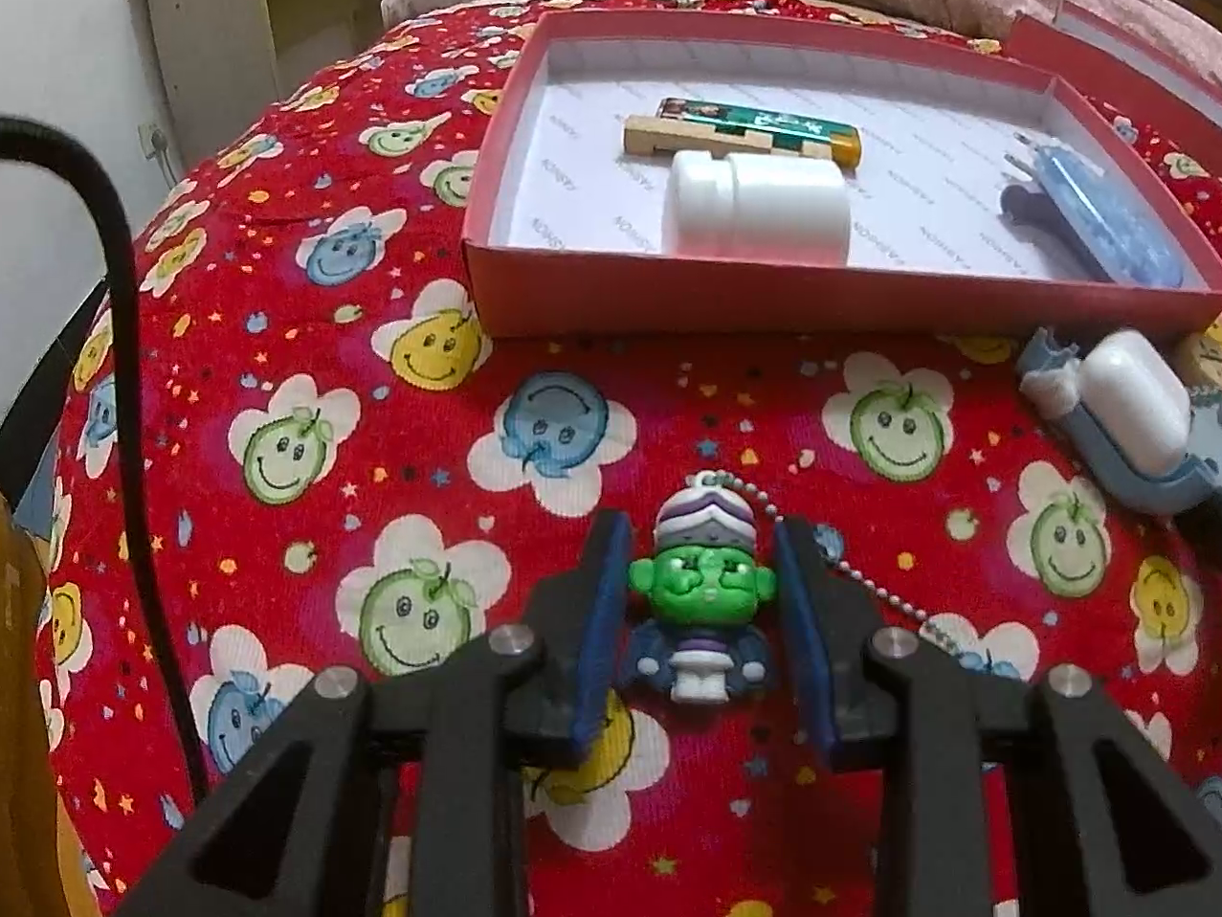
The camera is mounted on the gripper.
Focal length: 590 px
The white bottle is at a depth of 132 mm.
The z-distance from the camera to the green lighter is 209 mm.
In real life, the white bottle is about 44 mm long.
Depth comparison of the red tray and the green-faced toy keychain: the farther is the red tray.
